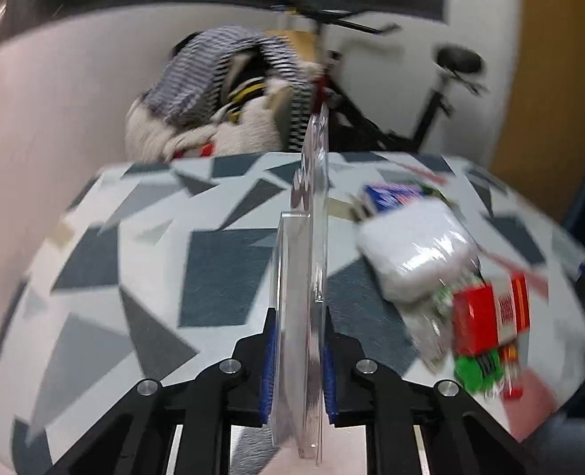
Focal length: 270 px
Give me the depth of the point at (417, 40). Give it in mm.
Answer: I'd say 916 millimetres.
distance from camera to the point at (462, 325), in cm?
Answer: It's about 18.1 centimetres away.
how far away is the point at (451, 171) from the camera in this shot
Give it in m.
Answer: About 0.531 metres from the camera.
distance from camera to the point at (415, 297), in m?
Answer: Depth: 0.230 metres.
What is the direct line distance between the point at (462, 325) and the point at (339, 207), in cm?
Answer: Straight line: 24.3 centimetres.
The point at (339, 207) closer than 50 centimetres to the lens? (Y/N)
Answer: Y.
